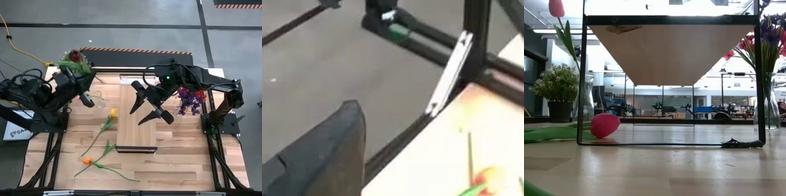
The depth of the surface at (271, 20) exceeds that of the surface at (493, 170) by 1.9m.
The depth of the surface at (370, 55) exceeds that of the surface at (488, 170) by 1.6m.
The depth of the surface at (271, 84) exceeds that of the surface at (477, 62) by 1.4m.
The range from the camera to the surface at (296, 24) is 2.4m.
